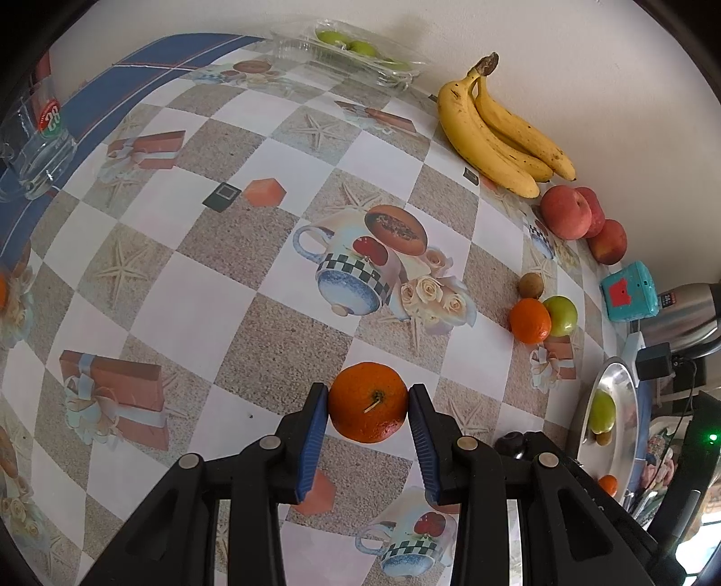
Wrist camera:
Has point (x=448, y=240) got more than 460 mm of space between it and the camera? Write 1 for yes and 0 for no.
0
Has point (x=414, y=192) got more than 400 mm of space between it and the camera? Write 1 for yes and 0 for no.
0
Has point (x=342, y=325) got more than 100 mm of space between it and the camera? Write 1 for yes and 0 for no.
1
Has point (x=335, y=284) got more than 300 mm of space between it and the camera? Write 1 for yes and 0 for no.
0
